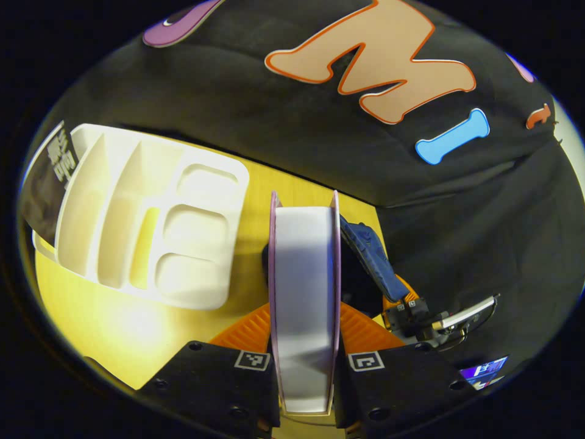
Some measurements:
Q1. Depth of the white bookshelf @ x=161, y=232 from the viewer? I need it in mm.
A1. 219 mm from the camera.

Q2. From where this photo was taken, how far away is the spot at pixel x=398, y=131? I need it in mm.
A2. Roughly 380 mm.

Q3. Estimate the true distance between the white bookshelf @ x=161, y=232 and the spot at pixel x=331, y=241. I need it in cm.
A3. Approximately 22.8 cm.

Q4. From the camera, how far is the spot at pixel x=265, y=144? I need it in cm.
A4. It's roughly 46.2 cm from the lens.

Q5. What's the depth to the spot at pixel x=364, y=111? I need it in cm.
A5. 32.9 cm or so.

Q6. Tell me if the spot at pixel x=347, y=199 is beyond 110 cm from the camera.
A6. Nope

